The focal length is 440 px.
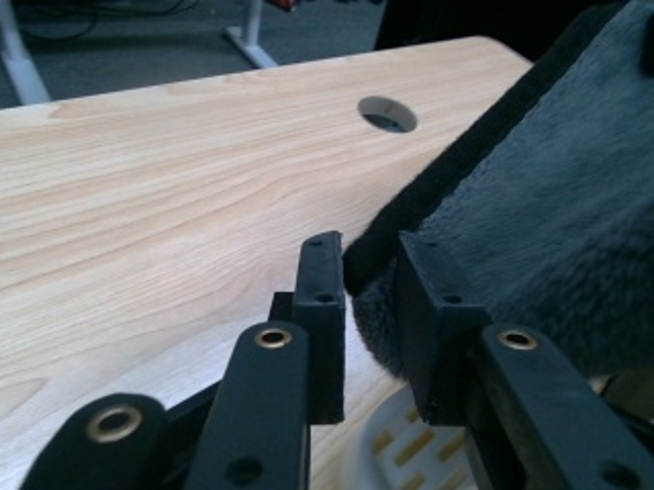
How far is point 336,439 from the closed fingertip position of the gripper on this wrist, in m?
0.097

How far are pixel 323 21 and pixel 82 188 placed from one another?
2015 mm

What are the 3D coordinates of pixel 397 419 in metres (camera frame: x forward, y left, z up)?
(0.175, -0.028, -0.069)

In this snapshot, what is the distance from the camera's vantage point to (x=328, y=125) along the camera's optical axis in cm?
32.1

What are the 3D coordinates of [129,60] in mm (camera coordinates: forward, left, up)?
(1395, 628, 589)

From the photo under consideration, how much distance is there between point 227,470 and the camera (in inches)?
1.86

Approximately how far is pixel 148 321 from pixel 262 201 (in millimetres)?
96

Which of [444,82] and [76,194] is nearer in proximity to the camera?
[76,194]

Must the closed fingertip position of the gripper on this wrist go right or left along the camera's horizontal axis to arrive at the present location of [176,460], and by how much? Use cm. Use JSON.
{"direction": "left", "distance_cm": 3.1}

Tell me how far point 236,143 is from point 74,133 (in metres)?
0.093

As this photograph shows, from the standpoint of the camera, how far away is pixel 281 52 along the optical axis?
5.561 feet

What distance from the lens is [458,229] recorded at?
13.5 centimetres

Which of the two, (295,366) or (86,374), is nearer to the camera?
(295,366)

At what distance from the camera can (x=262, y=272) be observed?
223 millimetres

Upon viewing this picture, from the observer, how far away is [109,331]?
0.184 meters

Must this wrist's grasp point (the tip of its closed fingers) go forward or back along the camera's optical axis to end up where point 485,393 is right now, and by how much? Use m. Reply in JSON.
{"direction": "back", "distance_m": 0.044}

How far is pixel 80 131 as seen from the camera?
255 mm

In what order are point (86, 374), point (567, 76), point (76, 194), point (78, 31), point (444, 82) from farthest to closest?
point (78, 31) > point (444, 82) > point (76, 194) > point (86, 374) > point (567, 76)

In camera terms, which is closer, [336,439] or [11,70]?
[336,439]

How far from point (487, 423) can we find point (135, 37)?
1.738m

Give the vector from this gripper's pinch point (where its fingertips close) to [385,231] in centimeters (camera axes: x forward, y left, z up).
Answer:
(1.1, -0.6, 1.0)

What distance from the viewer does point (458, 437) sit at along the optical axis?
177 mm

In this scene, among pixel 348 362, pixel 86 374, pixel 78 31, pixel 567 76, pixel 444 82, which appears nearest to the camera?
pixel 567 76

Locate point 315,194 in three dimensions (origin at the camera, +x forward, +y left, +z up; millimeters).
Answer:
(269, 7, 30)

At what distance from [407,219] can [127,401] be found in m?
0.086

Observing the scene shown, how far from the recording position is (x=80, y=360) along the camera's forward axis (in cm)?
17.3

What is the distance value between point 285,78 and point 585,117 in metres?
0.252
